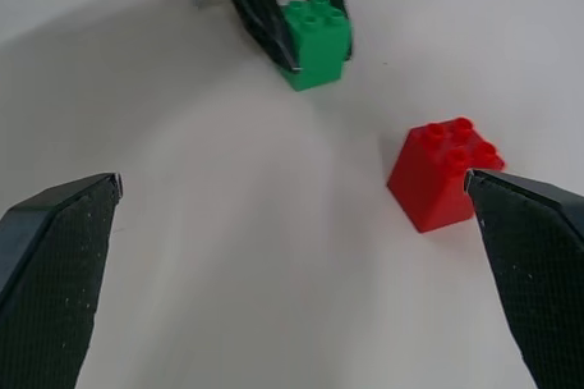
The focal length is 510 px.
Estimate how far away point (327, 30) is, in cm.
26.9
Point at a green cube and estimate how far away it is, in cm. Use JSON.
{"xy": [321, 27], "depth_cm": 27.1}
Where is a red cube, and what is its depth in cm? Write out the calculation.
Position in the image: (437, 155)
Opposite edges: (398, 203), (487, 142)
Size in the image = √((487 - 398)² + (203 - 142)²) = 108 px
Actual size ≈ 4.7 cm
Distance from the camera = focal length · actual size / size in the image = 510 · 4.7 / 108 = 22.2 cm
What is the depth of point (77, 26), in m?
0.307
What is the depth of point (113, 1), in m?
0.329
